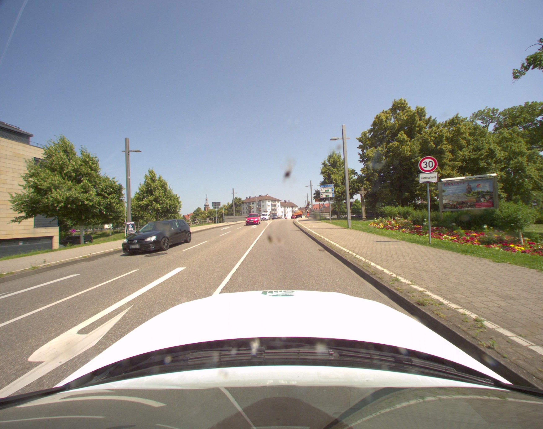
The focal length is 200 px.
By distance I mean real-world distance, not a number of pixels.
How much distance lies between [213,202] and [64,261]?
26.7 meters

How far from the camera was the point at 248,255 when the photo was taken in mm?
7660

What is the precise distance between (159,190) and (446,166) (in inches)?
1254

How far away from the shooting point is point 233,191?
43087mm

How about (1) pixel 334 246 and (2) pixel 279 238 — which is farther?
(2) pixel 279 238

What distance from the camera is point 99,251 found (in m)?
10.0

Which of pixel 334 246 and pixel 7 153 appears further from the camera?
pixel 7 153

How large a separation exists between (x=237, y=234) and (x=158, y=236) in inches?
248

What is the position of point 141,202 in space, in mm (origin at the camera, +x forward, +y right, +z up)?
(21724, -14272, 1093)

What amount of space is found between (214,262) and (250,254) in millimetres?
1578

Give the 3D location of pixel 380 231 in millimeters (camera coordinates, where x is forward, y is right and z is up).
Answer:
(11461, 5951, -1037)

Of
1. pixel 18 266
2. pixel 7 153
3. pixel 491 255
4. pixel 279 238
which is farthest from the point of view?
pixel 7 153

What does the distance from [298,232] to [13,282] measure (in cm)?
1326

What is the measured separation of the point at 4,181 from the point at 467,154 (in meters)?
48.4

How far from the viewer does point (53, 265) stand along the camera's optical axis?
23.7 feet

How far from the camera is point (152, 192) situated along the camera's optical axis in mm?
22787

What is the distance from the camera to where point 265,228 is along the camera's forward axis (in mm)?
20517

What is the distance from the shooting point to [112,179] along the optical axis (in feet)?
53.6

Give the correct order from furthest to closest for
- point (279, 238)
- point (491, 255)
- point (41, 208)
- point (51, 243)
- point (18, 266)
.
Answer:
1. point (51, 243)
2. point (41, 208)
3. point (279, 238)
4. point (18, 266)
5. point (491, 255)

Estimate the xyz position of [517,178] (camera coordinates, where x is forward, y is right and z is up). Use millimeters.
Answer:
(25315, 30220, 4277)

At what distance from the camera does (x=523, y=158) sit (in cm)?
2443

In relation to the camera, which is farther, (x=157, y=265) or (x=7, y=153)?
(x=7, y=153)

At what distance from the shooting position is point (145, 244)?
9397mm
